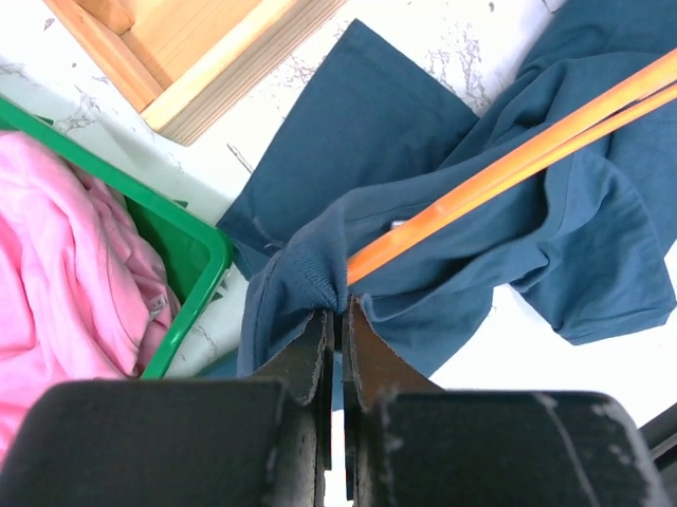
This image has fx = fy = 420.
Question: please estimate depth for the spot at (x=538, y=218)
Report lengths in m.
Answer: around 0.222 meters

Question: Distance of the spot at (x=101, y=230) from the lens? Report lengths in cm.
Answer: around 26.9 centimeters

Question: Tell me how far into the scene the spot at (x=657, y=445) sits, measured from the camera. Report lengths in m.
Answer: around 0.316 meters

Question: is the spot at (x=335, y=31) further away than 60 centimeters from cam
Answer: no

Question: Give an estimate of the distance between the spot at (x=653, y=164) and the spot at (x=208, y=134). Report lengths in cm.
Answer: around 30.5 centimeters

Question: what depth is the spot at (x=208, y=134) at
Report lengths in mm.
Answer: around 320 millimeters

